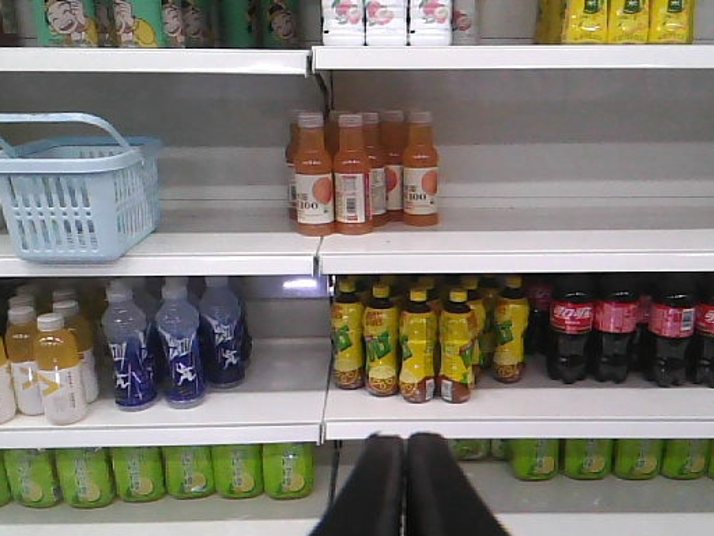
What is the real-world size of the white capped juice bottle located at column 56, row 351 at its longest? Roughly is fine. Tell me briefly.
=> About 188mm, I think.
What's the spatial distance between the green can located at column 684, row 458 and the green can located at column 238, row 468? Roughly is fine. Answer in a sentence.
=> They're about 895mm apart.
